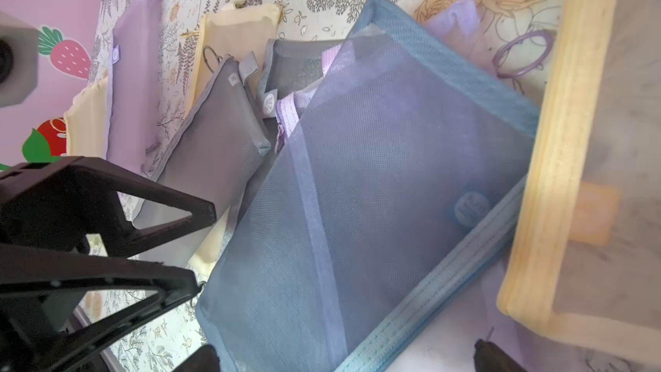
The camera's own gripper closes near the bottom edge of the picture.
Is 10 in more than the distance from the fingertips to the grey pouch near <219, 146>? (Y/N) Y
